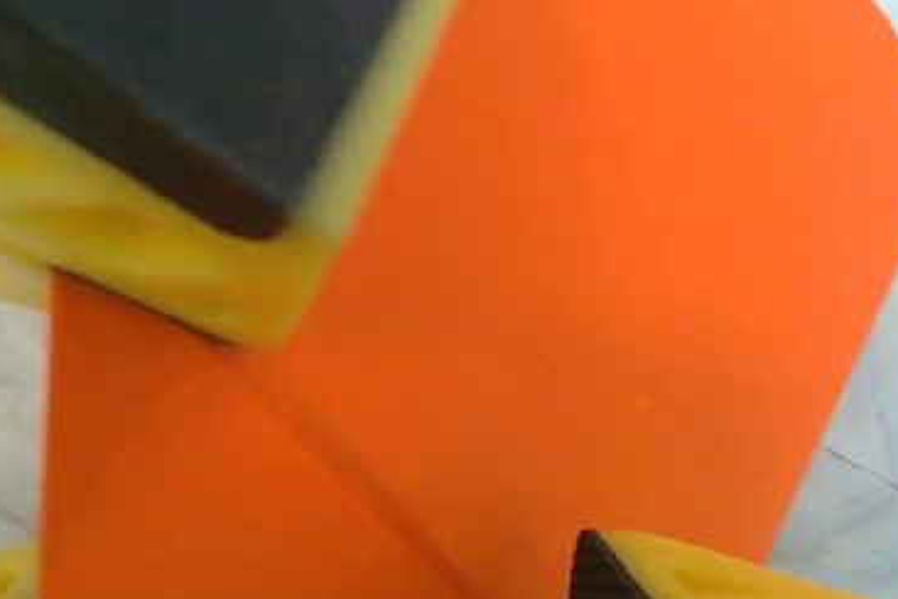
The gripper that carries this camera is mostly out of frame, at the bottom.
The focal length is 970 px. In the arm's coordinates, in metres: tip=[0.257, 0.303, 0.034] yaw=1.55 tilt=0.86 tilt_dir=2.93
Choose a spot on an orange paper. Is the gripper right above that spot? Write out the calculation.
Orange paper: pixel (612, 278)
Where the gripper would land: (344, 583)
Offset right in the picture ~ 0.036 m
Offset up in the picture ~ 0.035 m
Picture right, in the arm's axes = (cos(yaw), sin(yaw)) = (cos(1.55), sin(1.55)) = (0.021, 1.000)
Picture up, in the arm's axes = (-sin(yaw), cos(yaw)) = (-1.000, 0.021)
Move = offset right * picture right + offset up * picture up = 0.036 * (0.021, 1.000) + 0.035 * (-1.000, 0.021) = (-0.034, 0.037) m
Target = tip + move = (0.257, 0.303) + (-0.034, 0.037) = (0.223, 0.340) m
Length of the move = sqrt((-0.034)**2 + 0.037**2) = 0.050 m
Lined up (within 0.02 m)? 0.050 >= 0.02, so no
